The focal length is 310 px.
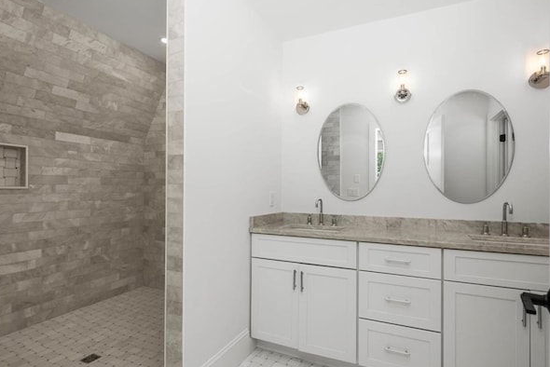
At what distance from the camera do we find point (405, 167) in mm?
2520

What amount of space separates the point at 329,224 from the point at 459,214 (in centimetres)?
101

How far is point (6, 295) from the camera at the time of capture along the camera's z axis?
8.40ft

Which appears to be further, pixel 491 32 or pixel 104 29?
pixel 104 29

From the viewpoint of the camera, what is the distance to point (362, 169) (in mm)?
2667

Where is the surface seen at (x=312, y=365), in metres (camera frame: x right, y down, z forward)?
(0.27, 1.32, 2.22)

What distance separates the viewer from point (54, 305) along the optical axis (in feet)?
9.49

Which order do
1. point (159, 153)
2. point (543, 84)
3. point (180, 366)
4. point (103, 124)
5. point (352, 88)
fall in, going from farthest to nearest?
point (159, 153) → point (103, 124) → point (352, 88) → point (543, 84) → point (180, 366)

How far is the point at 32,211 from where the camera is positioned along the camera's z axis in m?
2.73

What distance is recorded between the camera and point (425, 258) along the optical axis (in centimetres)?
188

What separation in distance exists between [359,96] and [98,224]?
2.96m

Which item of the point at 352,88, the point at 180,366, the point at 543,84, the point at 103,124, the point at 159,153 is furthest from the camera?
the point at 159,153

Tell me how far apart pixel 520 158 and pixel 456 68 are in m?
0.81

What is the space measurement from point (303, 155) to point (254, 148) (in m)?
0.60

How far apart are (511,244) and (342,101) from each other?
165 centimetres

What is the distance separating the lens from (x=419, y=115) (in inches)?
97.7

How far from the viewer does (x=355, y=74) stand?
106 inches

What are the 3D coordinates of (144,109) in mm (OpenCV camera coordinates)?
(-1499, -855, 3581)

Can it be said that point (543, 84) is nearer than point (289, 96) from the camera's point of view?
Yes

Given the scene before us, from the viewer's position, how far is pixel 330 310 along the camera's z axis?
83.6 inches

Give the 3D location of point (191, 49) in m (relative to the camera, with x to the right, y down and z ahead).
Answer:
(-0.49, -0.78, 1.82)

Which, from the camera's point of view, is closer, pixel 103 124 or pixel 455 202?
pixel 455 202

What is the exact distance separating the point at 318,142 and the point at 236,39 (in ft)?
3.67
